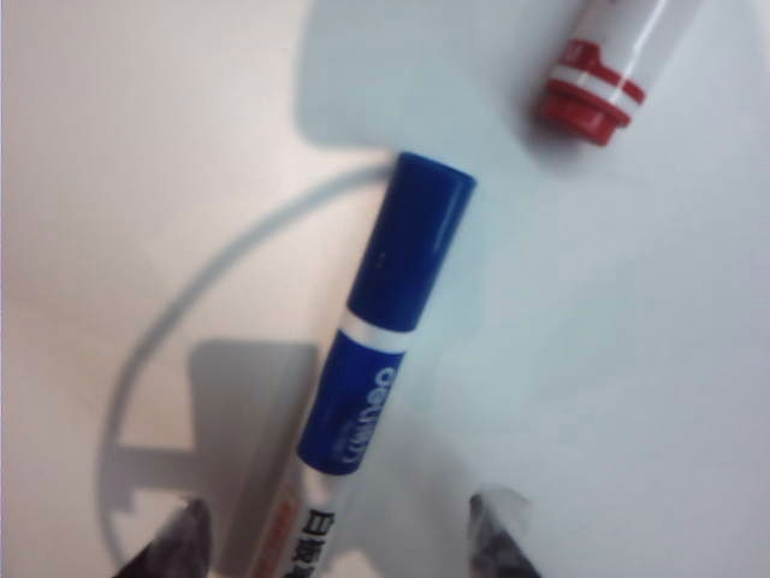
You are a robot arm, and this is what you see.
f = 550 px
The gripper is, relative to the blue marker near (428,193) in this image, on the left.
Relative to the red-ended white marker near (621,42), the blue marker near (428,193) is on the left in the image.
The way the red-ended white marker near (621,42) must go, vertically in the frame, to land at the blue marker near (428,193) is down.
